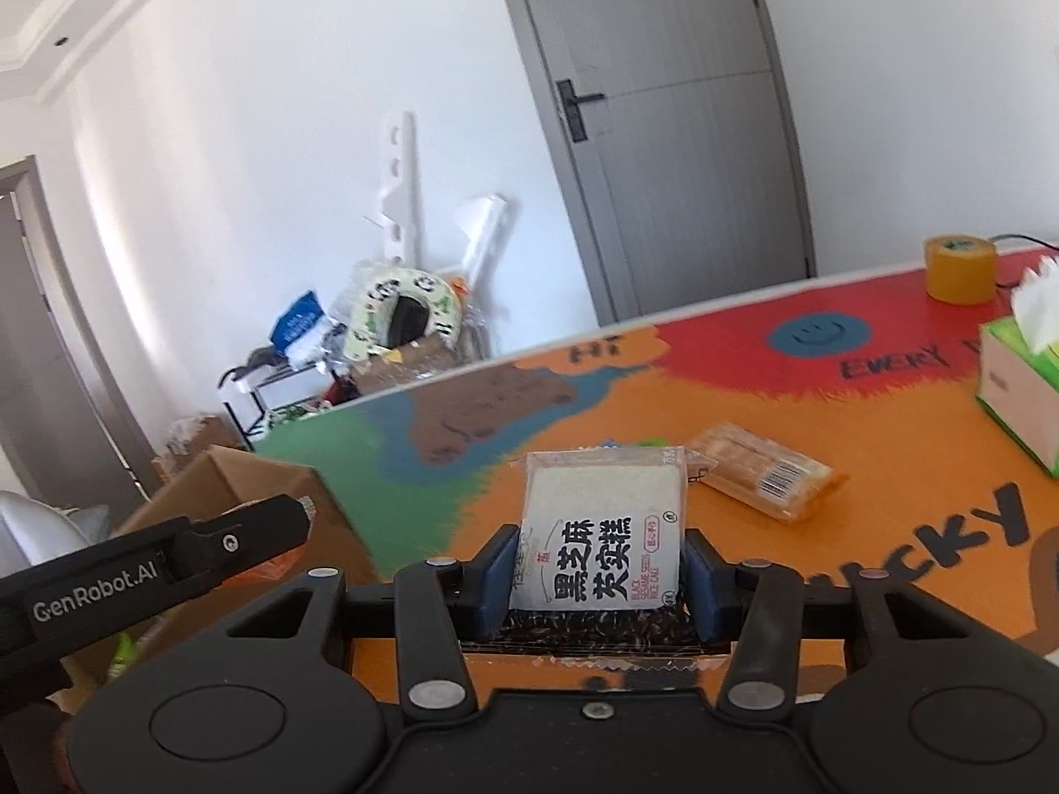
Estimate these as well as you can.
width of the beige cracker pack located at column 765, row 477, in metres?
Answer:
Approx. 0.041m.
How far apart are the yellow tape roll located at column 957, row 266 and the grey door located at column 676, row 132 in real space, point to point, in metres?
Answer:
Approx. 1.509m.
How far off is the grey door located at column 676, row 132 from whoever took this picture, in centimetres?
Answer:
Approx. 168.7cm.
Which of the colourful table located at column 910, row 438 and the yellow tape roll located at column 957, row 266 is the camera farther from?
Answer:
The yellow tape roll.
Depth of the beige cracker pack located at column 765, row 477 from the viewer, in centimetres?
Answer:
Approx. 27.9cm.
